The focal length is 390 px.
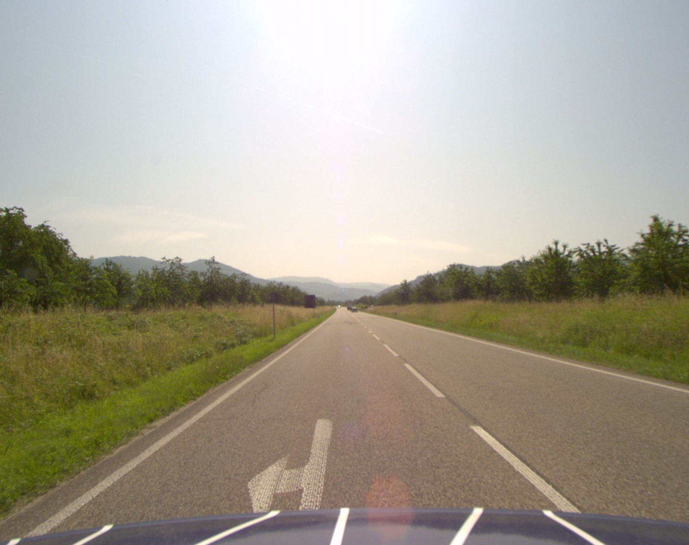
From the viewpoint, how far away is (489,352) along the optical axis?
1337cm

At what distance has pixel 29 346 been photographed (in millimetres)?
8341

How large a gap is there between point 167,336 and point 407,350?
8320mm

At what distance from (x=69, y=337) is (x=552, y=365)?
1214 cm

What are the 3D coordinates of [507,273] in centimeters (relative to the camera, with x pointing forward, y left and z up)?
(5813, -2384, -42)

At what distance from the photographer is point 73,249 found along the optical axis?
5636cm

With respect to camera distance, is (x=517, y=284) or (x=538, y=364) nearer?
(x=538, y=364)

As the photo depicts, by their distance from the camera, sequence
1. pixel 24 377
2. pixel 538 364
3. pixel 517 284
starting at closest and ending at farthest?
pixel 24 377 → pixel 538 364 → pixel 517 284

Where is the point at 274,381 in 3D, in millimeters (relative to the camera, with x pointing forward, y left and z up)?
(9284, 1692, -2649)

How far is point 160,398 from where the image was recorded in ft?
24.0

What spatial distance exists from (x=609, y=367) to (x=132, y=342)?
12102 mm

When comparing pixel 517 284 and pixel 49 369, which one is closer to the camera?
pixel 49 369

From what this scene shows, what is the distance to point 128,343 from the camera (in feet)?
35.2

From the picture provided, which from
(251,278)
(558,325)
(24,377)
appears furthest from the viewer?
(251,278)

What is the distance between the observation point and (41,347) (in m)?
8.47

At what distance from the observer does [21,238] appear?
40.0 metres

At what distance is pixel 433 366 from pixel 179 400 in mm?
6668

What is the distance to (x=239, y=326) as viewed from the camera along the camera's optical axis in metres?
19.8

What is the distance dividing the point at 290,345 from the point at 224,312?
593 cm

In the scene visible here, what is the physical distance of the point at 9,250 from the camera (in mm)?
41118

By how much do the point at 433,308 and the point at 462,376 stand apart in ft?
108

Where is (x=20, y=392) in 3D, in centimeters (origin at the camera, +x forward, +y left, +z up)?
(657, 554, -207)

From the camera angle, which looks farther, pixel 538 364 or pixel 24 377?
pixel 538 364
